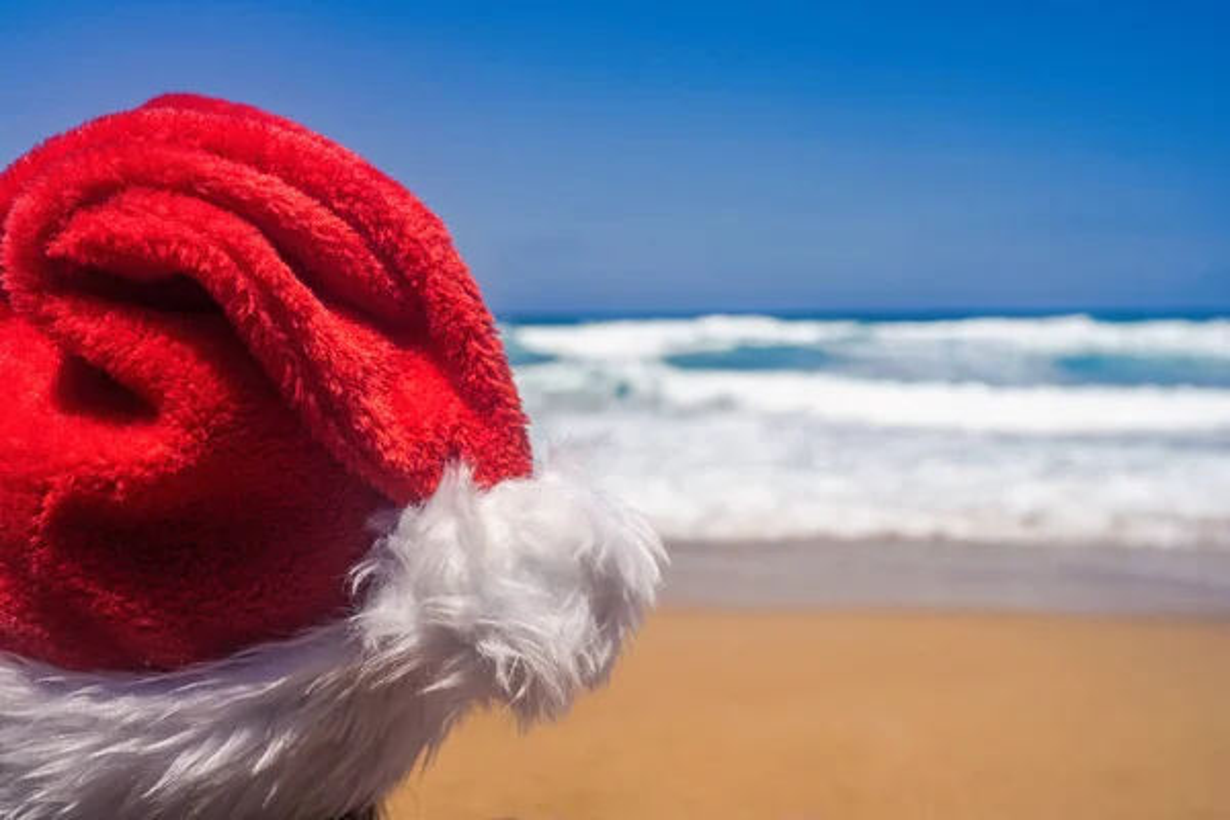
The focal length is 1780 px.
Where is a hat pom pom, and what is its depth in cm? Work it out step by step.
Location: (507, 589)
Opposite edges: (355, 622), (663, 556)
Size in the image = sqrt((663 - 355)^2 + (622 - 556)^2) = 315 px
True size: about 9.0 cm
Depth = focal length * true size / size in the image = 1780 * 9.0 / 315 = 50.9 cm
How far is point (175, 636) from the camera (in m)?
0.511
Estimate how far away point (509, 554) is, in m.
0.509
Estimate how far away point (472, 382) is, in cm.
53.2
